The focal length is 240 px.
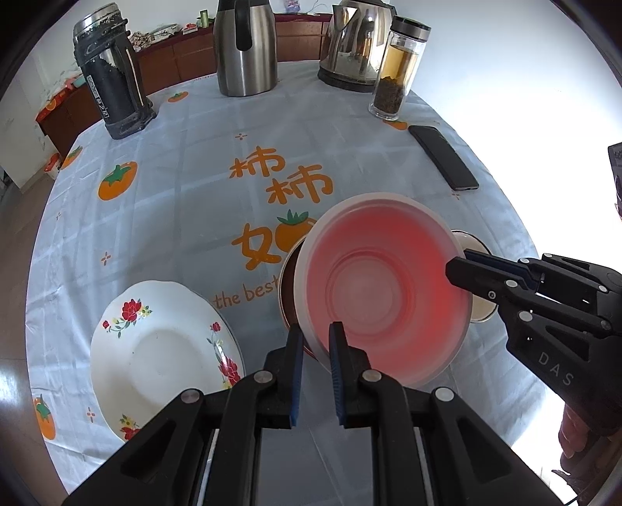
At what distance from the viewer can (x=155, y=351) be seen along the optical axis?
7.54 inches

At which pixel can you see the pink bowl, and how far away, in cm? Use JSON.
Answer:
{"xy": [383, 290], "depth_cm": 17.6}

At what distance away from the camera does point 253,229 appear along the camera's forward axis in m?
0.268

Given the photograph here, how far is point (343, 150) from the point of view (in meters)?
0.331

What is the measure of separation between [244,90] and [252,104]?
0.171 feet

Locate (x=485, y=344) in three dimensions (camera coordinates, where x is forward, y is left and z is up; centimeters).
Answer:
(23.5, -21.9, -9.7)

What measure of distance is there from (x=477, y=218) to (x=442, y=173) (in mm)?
95

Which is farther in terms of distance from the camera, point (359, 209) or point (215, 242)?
point (215, 242)

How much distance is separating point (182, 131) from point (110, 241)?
0.772ft

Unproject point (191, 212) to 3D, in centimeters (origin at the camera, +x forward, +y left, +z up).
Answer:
(27.2, 15.6, 7.2)

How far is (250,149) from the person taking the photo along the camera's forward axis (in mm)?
320

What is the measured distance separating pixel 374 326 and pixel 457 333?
62 mm

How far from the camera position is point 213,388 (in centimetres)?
18.7

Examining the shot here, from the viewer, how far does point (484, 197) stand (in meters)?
0.333

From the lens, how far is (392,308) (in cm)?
17.3

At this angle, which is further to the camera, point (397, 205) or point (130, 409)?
point (130, 409)

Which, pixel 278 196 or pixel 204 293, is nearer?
pixel 204 293

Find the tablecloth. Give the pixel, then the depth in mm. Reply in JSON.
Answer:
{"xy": [175, 218], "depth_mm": 268}

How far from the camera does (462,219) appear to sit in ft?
0.999
